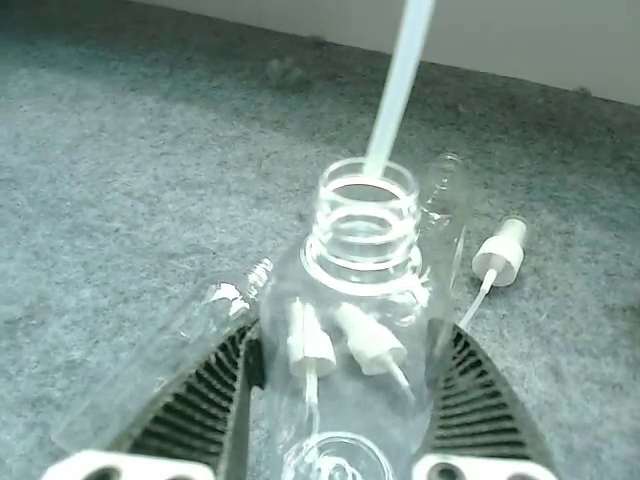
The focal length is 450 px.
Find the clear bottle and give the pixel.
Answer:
(365,270)

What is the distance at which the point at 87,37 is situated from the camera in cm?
46.5

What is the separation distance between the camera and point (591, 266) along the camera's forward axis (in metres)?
0.255

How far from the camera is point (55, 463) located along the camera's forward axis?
0.185 metres

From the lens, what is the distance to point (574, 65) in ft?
1.218

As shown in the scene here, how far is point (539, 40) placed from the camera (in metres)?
0.371

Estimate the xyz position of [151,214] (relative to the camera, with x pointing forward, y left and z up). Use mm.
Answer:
(284, 113, 16)

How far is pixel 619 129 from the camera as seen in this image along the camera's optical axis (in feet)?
1.131

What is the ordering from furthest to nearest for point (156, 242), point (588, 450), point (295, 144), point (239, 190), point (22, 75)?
point (22, 75)
point (295, 144)
point (239, 190)
point (156, 242)
point (588, 450)

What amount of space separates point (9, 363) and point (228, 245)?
0.393 ft

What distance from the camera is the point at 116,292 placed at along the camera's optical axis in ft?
0.799

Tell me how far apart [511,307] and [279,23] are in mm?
376

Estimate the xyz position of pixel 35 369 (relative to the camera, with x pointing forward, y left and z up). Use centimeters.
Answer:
(21.3, 14.0, -6.1)

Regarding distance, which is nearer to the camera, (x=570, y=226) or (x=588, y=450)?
(x=588, y=450)

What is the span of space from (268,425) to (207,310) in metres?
0.073

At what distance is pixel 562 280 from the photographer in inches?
9.78

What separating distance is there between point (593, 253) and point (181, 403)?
250 millimetres

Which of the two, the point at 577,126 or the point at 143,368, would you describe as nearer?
the point at 143,368
